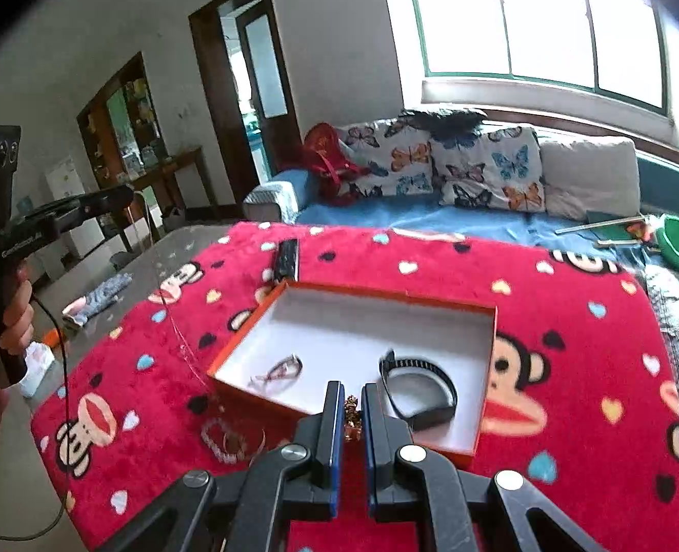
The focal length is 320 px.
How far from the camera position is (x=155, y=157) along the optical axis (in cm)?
270.5

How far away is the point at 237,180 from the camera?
2.763m

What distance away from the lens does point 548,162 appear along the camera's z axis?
1302 millimetres

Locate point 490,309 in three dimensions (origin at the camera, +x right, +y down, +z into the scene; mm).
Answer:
(177, 36, 340)

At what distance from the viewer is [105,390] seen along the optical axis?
371 mm

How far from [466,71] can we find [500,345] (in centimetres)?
252.2

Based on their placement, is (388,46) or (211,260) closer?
(211,260)

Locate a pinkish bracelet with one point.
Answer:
(279, 369)

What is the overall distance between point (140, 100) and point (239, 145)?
5.253ft

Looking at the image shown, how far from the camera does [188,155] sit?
2.513m

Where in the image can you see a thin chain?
(171, 312)

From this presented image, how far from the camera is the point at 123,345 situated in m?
0.458

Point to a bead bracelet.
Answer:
(222, 439)

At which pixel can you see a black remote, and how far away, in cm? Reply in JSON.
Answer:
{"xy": [287, 257], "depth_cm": 55.4}

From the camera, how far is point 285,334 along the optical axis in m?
0.407

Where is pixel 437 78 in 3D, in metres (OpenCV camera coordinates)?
(0.727, -1.548, 2.006)

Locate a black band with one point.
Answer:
(420, 388)

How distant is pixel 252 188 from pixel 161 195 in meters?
1.257

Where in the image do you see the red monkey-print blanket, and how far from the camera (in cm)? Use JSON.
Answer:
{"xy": [553, 363], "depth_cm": 28.5}

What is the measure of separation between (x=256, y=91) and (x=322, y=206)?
1.764 metres

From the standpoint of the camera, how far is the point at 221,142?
249.7cm

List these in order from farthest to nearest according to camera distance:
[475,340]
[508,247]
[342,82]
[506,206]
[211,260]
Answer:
1. [342,82]
2. [506,206]
3. [211,260]
4. [508,247]
5. [475,340]

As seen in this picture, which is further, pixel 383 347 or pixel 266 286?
pixel 266 286
